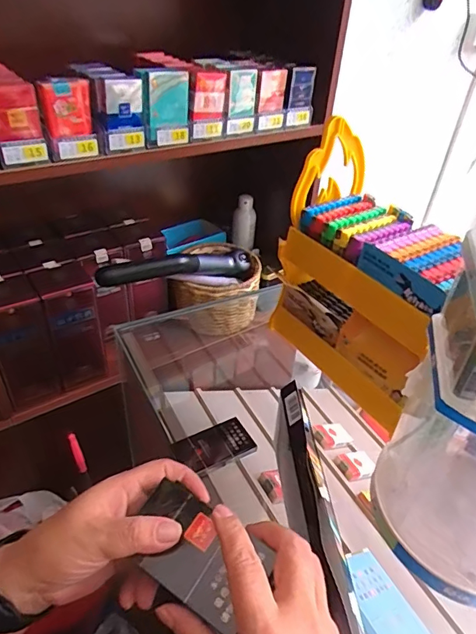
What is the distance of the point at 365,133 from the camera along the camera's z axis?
4.870 ft

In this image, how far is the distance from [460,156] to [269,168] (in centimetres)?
98.4

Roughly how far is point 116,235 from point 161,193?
314mm

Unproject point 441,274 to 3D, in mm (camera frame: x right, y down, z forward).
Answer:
(235, -49, 527)

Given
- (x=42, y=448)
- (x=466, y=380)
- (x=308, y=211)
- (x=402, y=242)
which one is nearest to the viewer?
(x=466, y=380)

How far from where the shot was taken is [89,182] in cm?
112.3

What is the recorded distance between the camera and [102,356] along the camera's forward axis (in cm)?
91.9

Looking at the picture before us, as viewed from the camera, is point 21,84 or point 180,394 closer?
point 21,84

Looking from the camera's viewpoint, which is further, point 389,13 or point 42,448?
point 389,13

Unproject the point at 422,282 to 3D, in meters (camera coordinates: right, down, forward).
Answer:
(0.209, -0.039, 0.519)

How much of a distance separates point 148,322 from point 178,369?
0.247 metres

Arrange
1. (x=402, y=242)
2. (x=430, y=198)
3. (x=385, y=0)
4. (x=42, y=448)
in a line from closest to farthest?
1. (x=402, y=242)
2. (x=42, y=448)
3. (x=385, y=0)
4. (x=430, y=198)

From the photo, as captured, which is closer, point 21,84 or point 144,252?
point 21,84

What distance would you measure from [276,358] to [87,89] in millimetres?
816

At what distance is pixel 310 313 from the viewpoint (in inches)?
28.60

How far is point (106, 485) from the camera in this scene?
1.090ft

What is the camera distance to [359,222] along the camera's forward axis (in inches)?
25.04

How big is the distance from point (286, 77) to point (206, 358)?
60.9 cm

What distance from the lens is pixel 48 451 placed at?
0.911 metres

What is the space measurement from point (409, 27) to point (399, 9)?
0.078 metres

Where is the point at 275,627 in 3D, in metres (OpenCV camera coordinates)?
(0.020, 0.167, 0.242)

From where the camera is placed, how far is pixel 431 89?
153.4cm

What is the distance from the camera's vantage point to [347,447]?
0.996 meters
